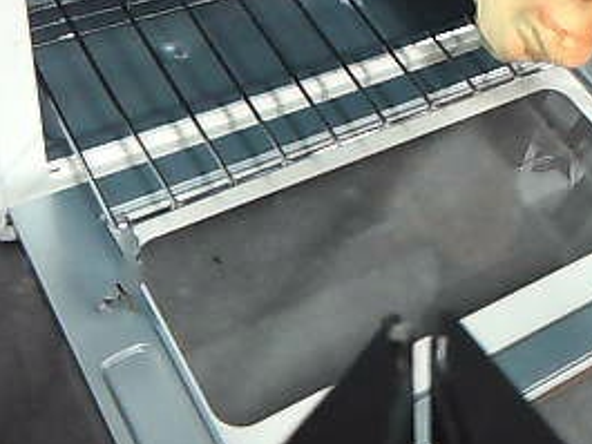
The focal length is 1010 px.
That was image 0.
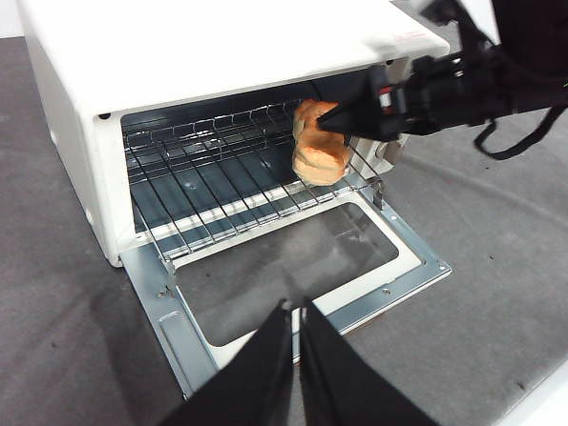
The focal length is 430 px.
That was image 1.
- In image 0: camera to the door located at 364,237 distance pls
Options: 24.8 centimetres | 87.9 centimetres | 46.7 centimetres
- 46.7 centimetres
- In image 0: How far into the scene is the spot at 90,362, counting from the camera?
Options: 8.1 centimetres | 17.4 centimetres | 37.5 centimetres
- 37.5 centimetres
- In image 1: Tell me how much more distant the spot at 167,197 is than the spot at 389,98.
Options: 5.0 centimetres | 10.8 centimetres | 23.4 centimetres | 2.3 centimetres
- 10.8 centimetres
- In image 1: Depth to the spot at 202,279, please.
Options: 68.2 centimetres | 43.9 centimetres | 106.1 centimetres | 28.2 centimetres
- 43.9 centimetres
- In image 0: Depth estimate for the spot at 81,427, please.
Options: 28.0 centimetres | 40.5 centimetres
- 40.5 centimetres
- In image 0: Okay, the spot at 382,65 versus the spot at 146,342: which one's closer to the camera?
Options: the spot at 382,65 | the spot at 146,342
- the spot at 146,342
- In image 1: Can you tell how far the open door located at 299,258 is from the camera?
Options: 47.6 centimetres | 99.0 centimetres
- 47.6 centimetres
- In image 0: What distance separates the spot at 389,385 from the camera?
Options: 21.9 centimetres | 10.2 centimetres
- 10.2 centimetres
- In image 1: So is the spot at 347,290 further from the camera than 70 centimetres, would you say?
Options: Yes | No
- No
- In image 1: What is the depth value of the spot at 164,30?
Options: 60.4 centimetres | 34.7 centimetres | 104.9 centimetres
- 34.7 centimetres
